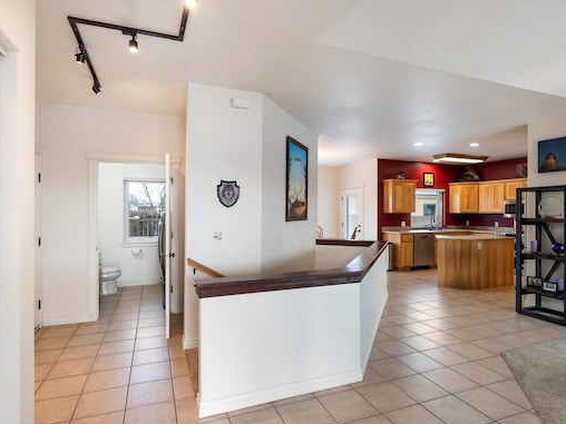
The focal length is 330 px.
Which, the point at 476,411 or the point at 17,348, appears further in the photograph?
the point at 476,411

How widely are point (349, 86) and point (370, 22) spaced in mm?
950

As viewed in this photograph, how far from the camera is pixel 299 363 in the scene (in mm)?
2440

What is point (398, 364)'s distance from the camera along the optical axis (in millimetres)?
2958

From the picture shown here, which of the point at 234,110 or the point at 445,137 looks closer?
the point at 234,110

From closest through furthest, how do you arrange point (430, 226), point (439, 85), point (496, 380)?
point (496, 380)
point (439, 85)
point (430, 226)

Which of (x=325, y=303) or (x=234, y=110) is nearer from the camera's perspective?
(x=325, y=303)

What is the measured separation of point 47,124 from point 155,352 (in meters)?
2.96

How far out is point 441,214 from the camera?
28.2ft

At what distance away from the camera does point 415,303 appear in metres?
4.94

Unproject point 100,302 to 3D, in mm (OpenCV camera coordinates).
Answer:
(-2708, 1339, 4825)

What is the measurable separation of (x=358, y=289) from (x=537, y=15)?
7.55 ft

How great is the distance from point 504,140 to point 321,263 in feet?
12.2

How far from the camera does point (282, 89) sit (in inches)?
132

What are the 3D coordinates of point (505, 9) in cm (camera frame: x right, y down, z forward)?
(147, -135, 223)

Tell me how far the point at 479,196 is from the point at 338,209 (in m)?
3.47

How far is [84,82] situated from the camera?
3.23 meters

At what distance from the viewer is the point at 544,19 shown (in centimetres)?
236

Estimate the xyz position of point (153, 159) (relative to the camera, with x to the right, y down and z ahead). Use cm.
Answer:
(-169, -68, 423)

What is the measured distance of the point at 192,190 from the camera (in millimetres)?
3225

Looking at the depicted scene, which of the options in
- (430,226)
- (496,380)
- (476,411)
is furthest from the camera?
(430,226)

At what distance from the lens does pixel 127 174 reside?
5774 mm

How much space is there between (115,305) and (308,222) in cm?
304
